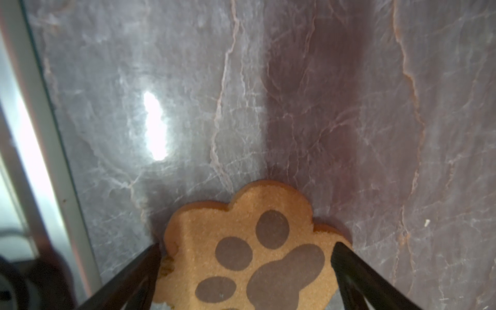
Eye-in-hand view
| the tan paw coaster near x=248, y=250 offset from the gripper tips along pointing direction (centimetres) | 0.8 |
